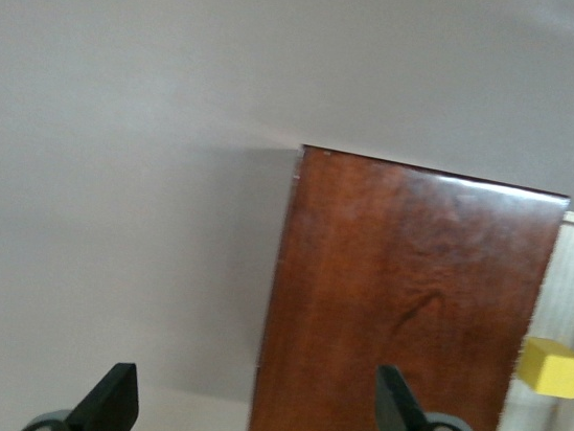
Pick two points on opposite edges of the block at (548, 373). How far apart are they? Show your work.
Actual size ≈ 6.6 cm
Opposite edges: (541, 395), (559, 343)
Apparent size = √((559 − 541)² + (395 − 343)²) = 55 px
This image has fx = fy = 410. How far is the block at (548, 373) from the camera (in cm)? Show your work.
Distance from the camera = focal length × actual size / apparent size = 410 × 6.6 / 55 = 49.2 cm
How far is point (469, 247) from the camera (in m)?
0.390
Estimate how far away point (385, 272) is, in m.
0.396
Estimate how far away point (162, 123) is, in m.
0.589
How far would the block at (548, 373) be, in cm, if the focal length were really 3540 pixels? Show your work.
Distance from the camera = focal length × actual size / apparent size = 3540 × 6.6 / 55 = 424.8 cm
